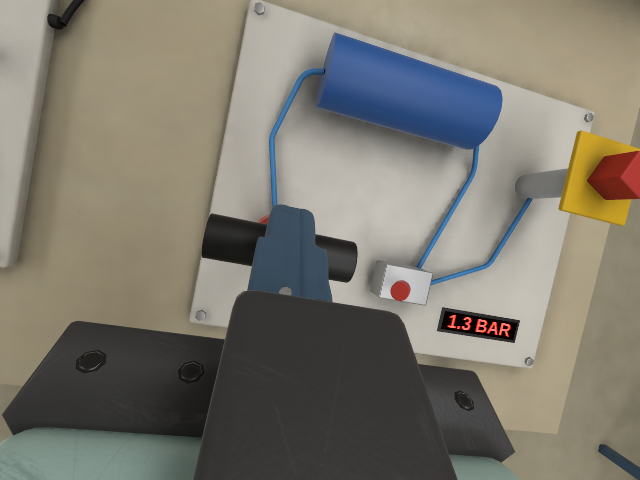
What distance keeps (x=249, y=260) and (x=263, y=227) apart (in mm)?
19

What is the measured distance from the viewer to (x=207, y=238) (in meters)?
0.16

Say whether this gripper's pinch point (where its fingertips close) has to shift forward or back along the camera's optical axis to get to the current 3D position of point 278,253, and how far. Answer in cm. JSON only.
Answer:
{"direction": "back", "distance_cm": 4.1}

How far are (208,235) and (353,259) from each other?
7.5 centimetres

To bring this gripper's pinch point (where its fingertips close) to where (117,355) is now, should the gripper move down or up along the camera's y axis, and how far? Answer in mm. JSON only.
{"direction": "down", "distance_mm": 27}

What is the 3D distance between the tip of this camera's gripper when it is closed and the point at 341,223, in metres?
0.22

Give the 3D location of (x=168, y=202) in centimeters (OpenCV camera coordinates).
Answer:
(-16.9, -4.2, 35.8)

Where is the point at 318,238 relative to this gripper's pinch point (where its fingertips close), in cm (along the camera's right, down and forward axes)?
(1.5, 0.4, 1.6)

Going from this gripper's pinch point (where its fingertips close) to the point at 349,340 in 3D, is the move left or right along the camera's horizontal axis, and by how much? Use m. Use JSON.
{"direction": "right", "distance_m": 0.020}

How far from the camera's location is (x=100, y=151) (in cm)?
34.1

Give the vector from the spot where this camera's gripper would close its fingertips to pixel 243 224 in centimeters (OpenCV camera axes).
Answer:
(-2.4, -0.3, 0.7)

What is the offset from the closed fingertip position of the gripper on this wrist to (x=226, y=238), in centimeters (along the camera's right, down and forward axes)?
(-3.1, 0.4, 0.2)

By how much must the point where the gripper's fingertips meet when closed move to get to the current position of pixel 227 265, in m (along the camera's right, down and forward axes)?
(-0.088, 0.033, 0.200)

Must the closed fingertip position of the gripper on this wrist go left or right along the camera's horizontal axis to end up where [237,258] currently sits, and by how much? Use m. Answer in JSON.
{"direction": "left", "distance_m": 0.026}

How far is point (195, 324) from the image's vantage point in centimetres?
37.5

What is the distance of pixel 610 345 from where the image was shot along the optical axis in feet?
5.13

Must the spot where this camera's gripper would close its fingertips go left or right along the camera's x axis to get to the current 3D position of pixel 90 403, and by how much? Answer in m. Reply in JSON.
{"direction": "left", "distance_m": 0.023}

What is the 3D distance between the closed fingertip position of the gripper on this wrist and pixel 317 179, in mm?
220

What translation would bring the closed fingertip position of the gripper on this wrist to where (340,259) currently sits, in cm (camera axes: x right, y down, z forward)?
(2.7, 1.5, 1.3)

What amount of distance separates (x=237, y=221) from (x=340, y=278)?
63 millimetres
